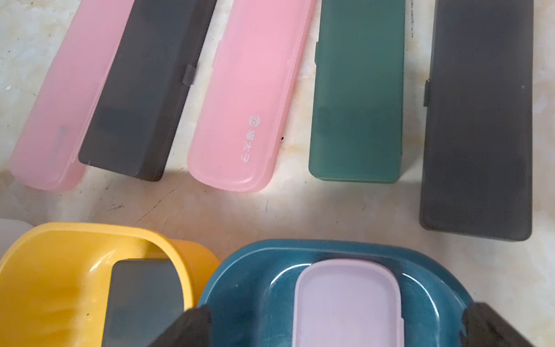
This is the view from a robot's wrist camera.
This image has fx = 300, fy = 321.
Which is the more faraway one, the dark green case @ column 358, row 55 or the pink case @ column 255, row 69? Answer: The pink case.
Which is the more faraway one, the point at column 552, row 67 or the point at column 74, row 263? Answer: The point at column 74, row 263.
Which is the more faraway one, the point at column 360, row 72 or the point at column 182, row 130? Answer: The point at column 182, row 130.
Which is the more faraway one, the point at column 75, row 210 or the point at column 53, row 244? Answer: The point at column 75, row 210.
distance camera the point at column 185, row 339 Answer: Approximately 91 millimeters.
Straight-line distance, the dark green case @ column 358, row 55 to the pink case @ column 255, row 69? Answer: Approximately 94 millimeters.
